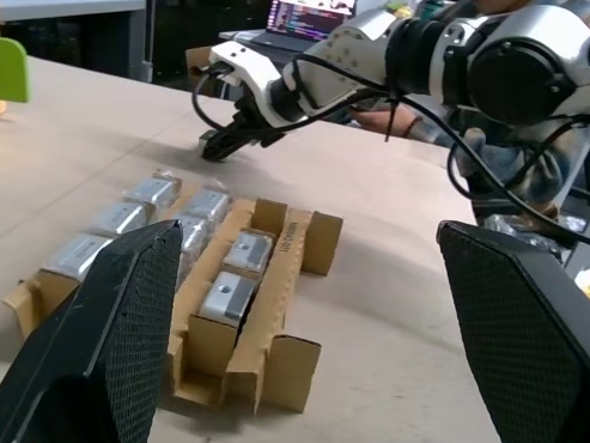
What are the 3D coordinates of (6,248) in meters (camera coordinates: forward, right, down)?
(0.327, -0.208, 0.020)

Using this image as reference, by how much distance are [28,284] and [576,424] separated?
0.27m

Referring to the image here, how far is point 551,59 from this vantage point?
29.8cm

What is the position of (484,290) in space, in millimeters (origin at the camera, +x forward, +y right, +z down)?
(86, 33, 12)

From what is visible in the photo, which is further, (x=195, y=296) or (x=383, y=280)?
(x=383, y=280)

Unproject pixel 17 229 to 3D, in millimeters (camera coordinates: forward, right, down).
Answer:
(350, -214, 6)

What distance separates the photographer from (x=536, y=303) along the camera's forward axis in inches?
2.79

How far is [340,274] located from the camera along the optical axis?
370mm

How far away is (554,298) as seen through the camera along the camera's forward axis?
0.07 metres

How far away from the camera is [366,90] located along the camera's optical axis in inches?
16.03

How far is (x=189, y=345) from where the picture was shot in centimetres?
24.6

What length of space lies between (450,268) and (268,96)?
1.259 ft

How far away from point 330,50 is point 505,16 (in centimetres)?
13.8

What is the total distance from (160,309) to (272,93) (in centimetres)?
39.5

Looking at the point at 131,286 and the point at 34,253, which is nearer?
the point at 131,286

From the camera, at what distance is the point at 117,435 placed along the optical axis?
6.4 centimetres

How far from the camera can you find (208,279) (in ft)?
0.89

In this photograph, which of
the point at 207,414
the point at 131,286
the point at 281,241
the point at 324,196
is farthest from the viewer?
the point at 324,196

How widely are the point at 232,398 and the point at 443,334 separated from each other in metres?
0.16

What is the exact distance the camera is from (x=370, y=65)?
38.9 cm

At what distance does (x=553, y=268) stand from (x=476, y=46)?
0.30m

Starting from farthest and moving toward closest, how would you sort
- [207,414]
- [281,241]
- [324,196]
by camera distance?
[324,196] → [281,241] → [207,414]
